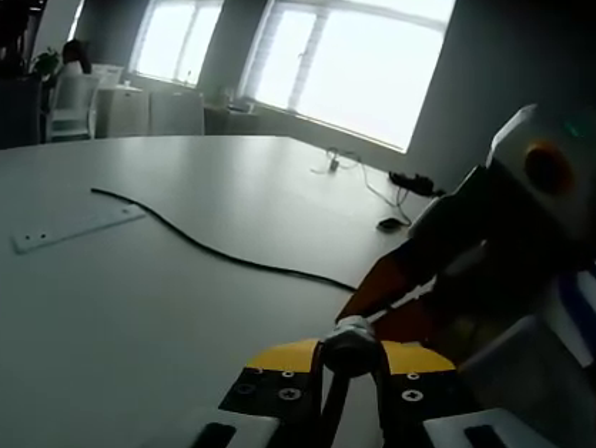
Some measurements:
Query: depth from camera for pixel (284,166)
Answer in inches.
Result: 50.9in.
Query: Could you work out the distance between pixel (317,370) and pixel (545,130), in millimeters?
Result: 142mm.
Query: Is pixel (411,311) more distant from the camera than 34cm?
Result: No.
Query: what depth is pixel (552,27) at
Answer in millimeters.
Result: 1326mm.
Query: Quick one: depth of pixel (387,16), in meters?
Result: 2.121m.
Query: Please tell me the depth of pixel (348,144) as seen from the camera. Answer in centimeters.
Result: 249.8cm.
